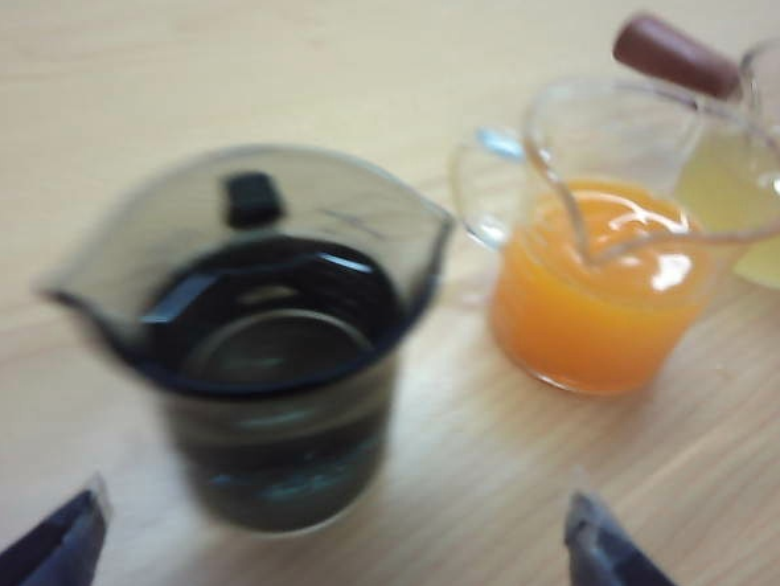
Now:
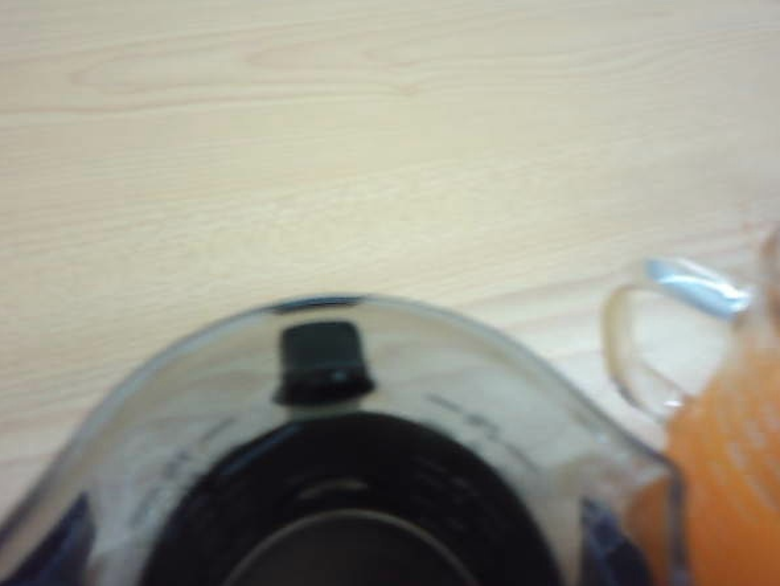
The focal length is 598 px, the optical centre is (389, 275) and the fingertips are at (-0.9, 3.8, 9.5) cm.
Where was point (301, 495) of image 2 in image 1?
[246, 300]
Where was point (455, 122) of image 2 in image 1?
[351, 64]
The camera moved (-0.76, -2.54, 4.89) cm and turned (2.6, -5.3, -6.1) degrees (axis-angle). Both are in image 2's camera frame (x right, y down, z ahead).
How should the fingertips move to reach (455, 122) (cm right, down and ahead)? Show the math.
In image 1: (351, 64)
Lens distortion: small
Without the rotation = (351, 64) rotated by (-2.6, 5.3, 6.1) degrees = (427, 94)
Parallax in x = 427 - 455 = -28 px
Pixels from centre = 427 - 389 = 38 px
Depth = (focal length * move right - pixels from centre * move ahead) / parallax = (598 * (-0.76) - 38 * 4.89) / (-28) = (-454.48 - 185.82) / (-28) = -640.3 / (-28) = 22.9 cm
Right of the camera = (x - centre x) * depth / focal length = (455 - 389) * 22.9 / 598 = 2.5 cm
Down from the camera = (y - centre y) * depth / focal length = (122 - 275) * 22.9 / 598 = -5.9 cm
Offset = (right, down, depth) - fingertips = (2.5, -5.9, 22.9) - (-0.9, 3.8, 9.5) = (3.4, -9.7, 13.4) cm
Between the fingers? no
